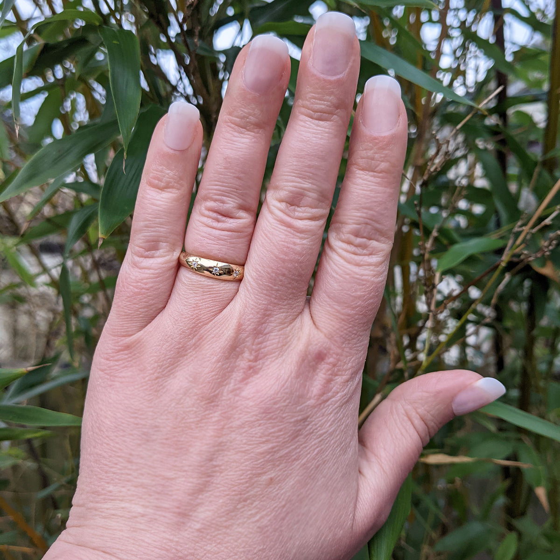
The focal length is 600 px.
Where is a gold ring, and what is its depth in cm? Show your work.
Position in the image: (212, 268)
Opposite edges: (178, 258), (242, 275)
Span in pixels = sqrt((242 - 178)^2 + (275 - 258)^2) = 66 px
Real span ≈ 2.1 cm
Depth = focal length * real span / span in pixels = 600 * 2.1 / 66 = 19.1 cm
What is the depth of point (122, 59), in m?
0.18
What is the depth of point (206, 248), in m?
0.19
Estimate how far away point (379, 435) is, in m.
0.20
